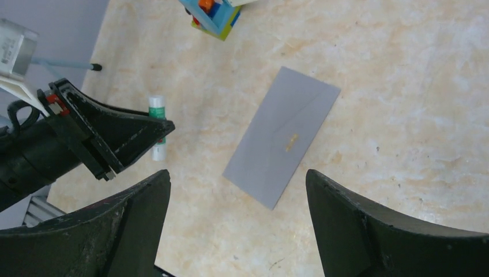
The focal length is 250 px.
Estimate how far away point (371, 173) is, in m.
0.355
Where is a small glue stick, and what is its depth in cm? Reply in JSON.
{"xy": [157, 100], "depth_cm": 29.5}
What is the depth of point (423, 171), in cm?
33.0
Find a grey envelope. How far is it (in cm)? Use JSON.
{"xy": [299, 99], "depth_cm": 41.6}
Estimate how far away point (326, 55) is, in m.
0.411
